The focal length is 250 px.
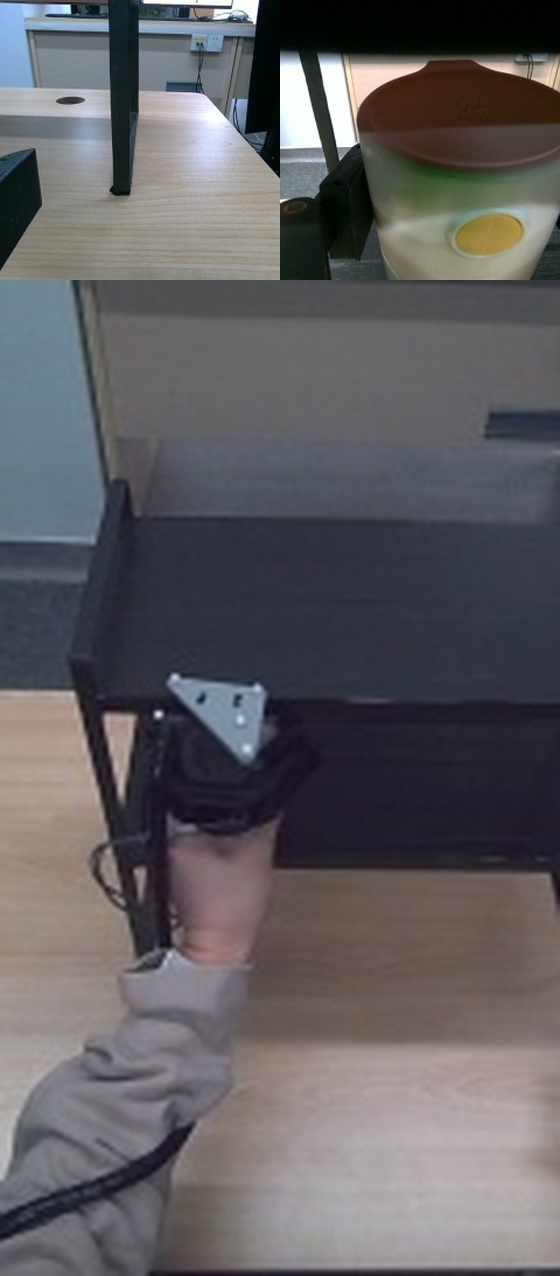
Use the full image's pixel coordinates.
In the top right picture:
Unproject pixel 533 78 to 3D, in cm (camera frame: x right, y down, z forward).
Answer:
(66.8, -36.0, 145.5)

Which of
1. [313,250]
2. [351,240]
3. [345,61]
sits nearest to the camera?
[313,250]

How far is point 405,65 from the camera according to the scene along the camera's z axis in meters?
1.441

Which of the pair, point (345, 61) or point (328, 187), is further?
point (345, 61)

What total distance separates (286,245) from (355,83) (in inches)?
58.35

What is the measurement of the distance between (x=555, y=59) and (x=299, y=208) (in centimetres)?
162.9

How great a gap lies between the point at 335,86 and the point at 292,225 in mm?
1495

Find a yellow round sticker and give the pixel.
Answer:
(488,234)

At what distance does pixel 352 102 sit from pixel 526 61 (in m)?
1.025

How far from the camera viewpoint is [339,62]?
1392 millimetres

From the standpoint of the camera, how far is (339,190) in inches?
2.92

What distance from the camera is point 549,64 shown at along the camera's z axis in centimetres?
141.4

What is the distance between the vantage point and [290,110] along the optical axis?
1.487 metres

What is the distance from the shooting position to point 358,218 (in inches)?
3.18

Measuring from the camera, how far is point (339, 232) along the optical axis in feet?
0.259

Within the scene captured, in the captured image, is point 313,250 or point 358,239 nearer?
point 313,250

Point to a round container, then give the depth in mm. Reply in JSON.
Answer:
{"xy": [471, 175], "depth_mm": 56}

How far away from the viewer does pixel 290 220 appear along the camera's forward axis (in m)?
0.065

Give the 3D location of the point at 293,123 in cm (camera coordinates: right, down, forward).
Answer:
(-74.6, -10.0, 152.4)
